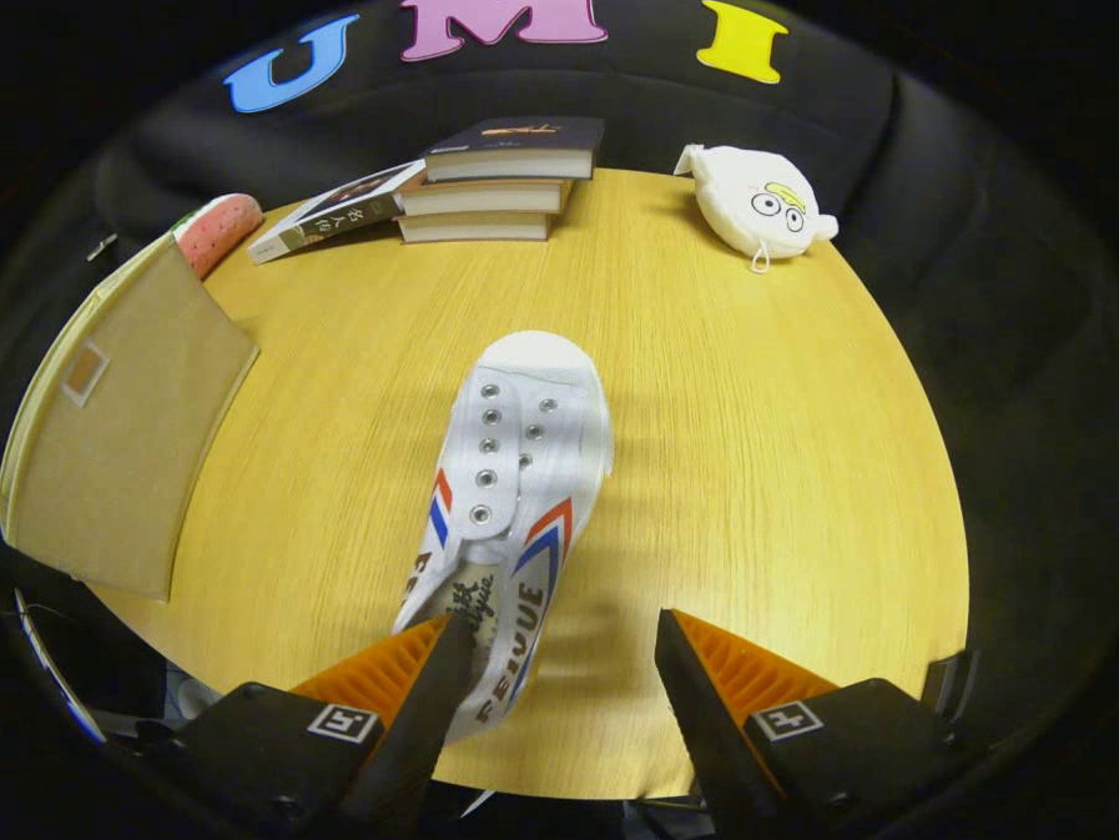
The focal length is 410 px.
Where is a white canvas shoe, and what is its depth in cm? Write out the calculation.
Pixel: (512, 486)
Opposite edges: (428, 510), (563, 563)
Size in the image = √((563 - 428)² + (563 - 510)²) = 145 px
True size ≈ 6.7 cm
Distance from the camera = focal length × true size / size in the image = 410 × 6.7 / 145 = 18.9 cm
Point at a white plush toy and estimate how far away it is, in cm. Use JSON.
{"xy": [764, 205], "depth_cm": 29.0}
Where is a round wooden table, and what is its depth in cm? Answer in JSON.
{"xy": [757, 498], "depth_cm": 23.6}
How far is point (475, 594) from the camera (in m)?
0.165
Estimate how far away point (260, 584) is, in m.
0.206
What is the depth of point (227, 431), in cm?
25.9
